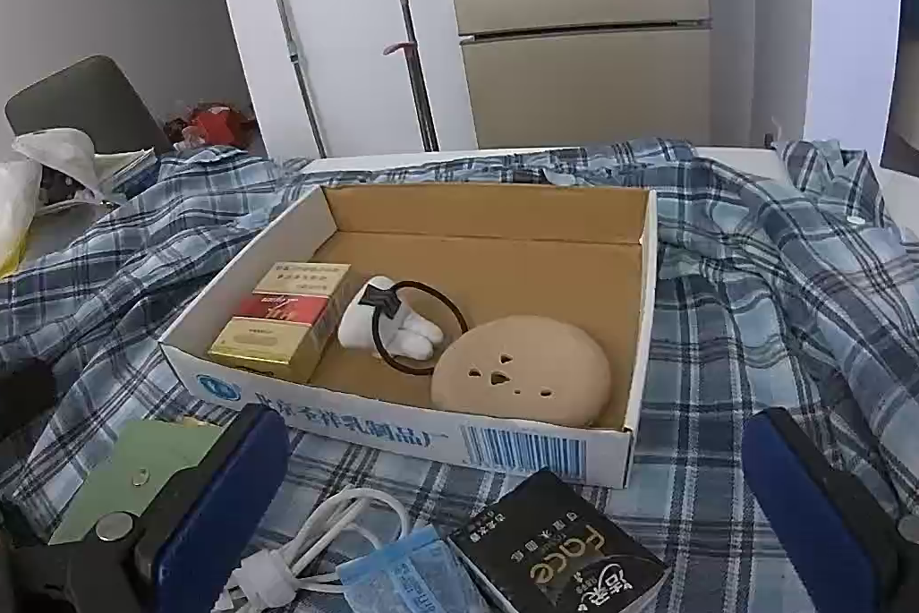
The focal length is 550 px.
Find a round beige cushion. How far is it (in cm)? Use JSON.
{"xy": [514, 367], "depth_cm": 25.2}
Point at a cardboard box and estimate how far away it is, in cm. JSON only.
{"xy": [569, 254], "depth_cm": 35.0}
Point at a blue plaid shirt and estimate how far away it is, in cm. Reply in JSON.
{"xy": [778, 315], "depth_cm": 26.4}
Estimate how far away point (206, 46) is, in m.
2.932
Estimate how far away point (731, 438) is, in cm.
21.9
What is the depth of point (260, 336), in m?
0.274
